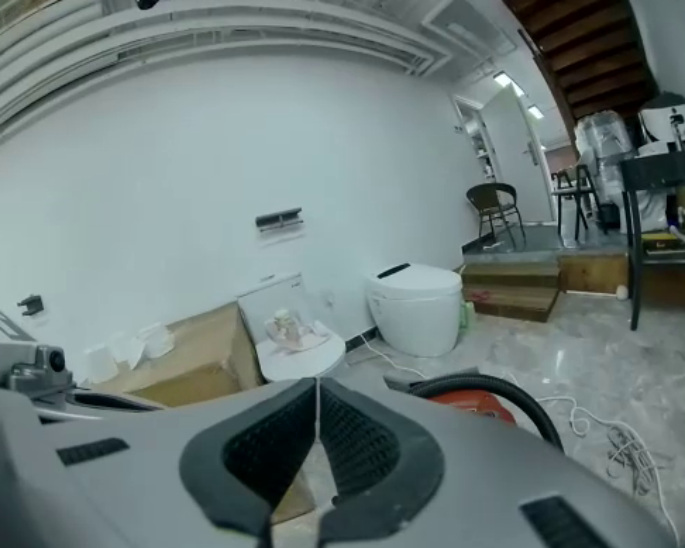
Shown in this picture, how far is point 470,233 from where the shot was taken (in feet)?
7.567

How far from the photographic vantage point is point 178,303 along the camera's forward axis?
102.8 cm

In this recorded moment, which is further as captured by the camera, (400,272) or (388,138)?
(388,138)

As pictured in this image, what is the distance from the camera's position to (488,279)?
1.695 meters

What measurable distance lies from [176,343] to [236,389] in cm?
42.9

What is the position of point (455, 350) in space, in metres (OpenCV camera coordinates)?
(0.710, 0.467, 1.225)

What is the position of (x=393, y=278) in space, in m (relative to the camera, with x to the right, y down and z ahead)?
(0.329, 0.027, 1.355)

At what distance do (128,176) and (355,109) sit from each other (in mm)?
1815

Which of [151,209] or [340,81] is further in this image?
[340,81]

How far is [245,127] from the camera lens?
3.901 feet

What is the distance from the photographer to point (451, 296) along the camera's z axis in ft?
3.560

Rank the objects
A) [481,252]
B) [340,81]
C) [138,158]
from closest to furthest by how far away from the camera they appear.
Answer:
[138,158], [340,81], [481,252]

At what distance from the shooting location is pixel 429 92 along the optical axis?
212.5 centimetres

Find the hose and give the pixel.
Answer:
[503, 393]

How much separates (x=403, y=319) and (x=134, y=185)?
1830 millimetres

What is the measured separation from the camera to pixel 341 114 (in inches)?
60.39

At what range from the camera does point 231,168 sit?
116.0 cm

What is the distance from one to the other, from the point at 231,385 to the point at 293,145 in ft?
4.938
